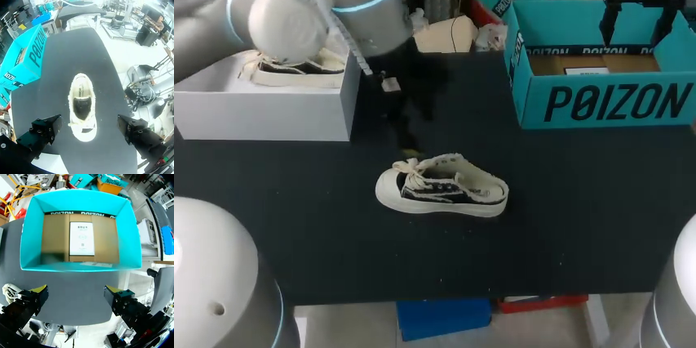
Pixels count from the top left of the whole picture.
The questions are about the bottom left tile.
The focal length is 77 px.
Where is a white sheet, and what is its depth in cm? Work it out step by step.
Pixel: (81, 238)
Endpoints: (69, 238), (93, 238)
Size in the image = 93 - 69 = 24 px
True size: about 11.2 cm
Depth = focal length * true size / size in the image = 77 * 11.2 / 24 = 35.9 cm
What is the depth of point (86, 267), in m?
0.226
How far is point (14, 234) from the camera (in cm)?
34.4
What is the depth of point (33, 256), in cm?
27.3
